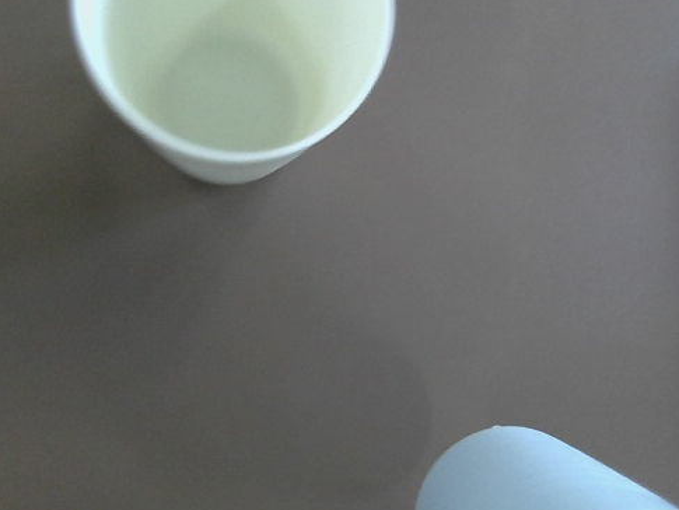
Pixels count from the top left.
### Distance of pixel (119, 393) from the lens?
0.254 m

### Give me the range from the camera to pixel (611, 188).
0.301 m

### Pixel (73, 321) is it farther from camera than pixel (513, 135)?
no

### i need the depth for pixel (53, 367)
0.251 m

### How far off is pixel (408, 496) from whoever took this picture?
0.274 m

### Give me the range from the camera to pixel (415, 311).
0.279 m

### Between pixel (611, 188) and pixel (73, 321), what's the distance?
0.240 m

